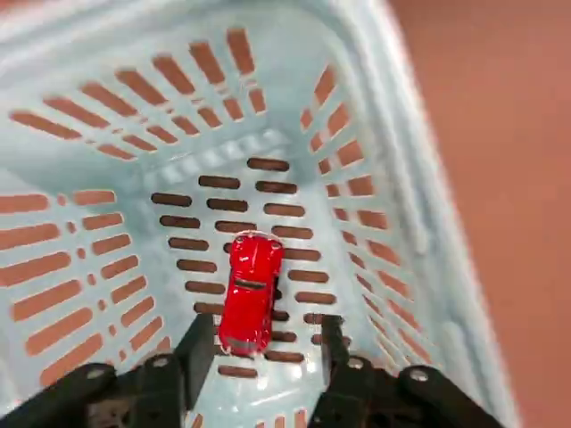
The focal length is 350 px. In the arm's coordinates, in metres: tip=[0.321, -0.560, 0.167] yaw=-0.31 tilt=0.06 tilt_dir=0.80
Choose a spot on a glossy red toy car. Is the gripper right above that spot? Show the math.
Glossy red toy car: pixel (252, 293)
Where the gripper would land: (275, 268)
Error right in the picture ≈ -0.018 m
Error up in the picture ≈ -0.018 m
Picture right, in the arm's axes = (cos(yaw), sin(yaw)) = (cos(-0.31), sin(-0.31)) = (0.952, -0.305)
Picture up, in the arm's axes = (-sin(yaw), cos(yaw)) = (0.305, 0.952)
Move = error right × picture right + error up × picture up = -0.018 × (0.952, -0.305) + (-0.018) × (0.305, 0.952) = (-0.023, -0.012) m
Target = tip + move = (0.321, -0.560) + (-0.023, -0.012) = (0.298, -0.572) m
Length of the move = √((-0.023)² + (-0.012)²) = 0.026 m
Lined up (within 0.02 m)? 0.026 ≥ 0.02, so no
